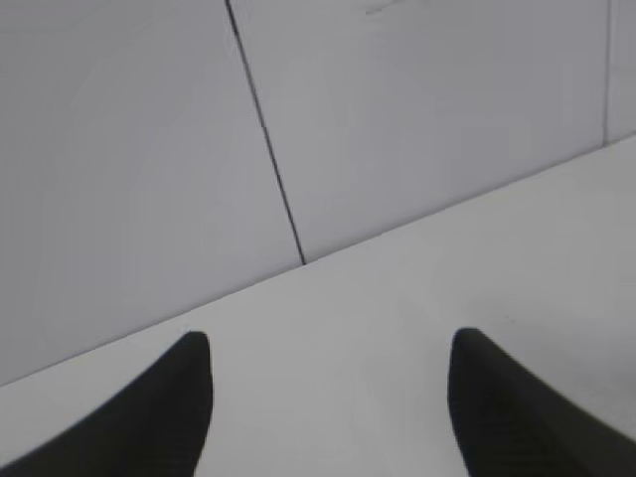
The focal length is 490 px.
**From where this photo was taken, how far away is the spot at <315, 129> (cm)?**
Somewhere near 47.9 cm.

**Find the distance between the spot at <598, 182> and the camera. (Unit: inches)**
Around 20.7 in.

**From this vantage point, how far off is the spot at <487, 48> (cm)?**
I'd estimate 50.5 cm.

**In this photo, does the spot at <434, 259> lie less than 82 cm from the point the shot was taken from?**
yes

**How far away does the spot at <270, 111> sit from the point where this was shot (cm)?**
Depth: 45.7 cm.

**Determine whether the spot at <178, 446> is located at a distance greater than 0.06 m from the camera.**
yes

